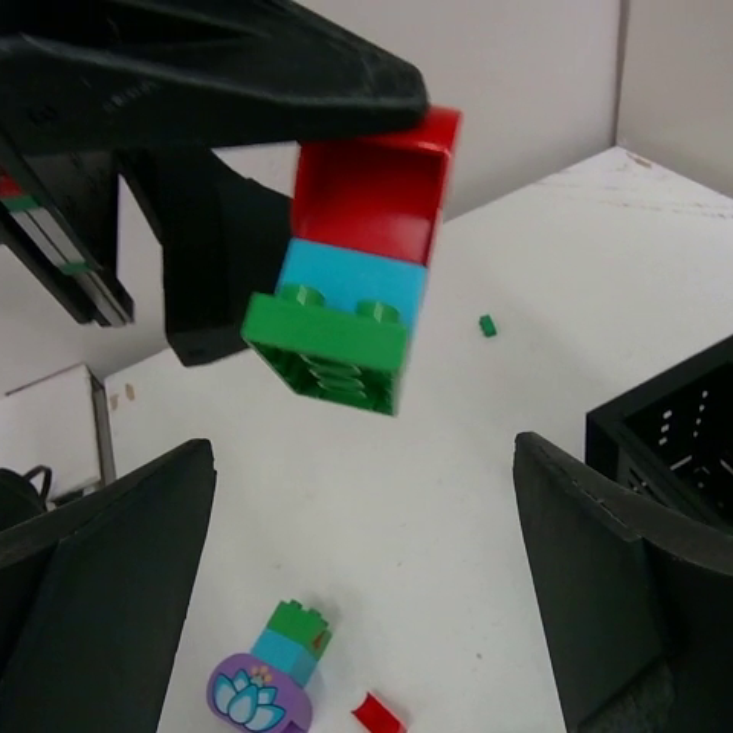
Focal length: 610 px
How far to the side of the end effector does the green brick at (295, 622) lie? [cm] Tell me briefly.
=> Roughly 5.3 cm to the left.
Fingertips to the square four-stud teal brick at (345, 275), what's the distance? [cm] Tell me briefly.
=> The fingertips are 4.3 cm from the square four-stud teal brick at (345, 275).
Determine the axial distance between the fingertips and the green brick at (295, 622). [cm] Tell me briefly.
=> Approximately 4.6 cm.
